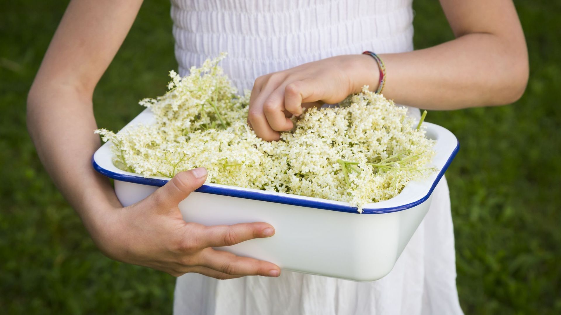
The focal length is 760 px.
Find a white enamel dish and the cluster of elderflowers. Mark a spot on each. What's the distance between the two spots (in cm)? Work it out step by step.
White enamel dish: at (302, 216), depth ≈ 71.4 cm
Cluster of elderflowers: at (289, 163), depth ≈ 76.4 cm
Offset in the image plane ≈ 5.1 cm
Depth offset = 76.4 - 71.4 = 5.0 cm
Total distance = sqrt(offset in the image plane^2 + depth offset^2) = sqrt(5.1^2 + 5.0^2) = 7.1 cm
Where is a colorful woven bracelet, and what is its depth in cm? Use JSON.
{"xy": [381, 71], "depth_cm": 81.9}
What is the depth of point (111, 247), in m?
0.80
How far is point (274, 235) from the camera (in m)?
0.74
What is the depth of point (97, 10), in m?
0.86
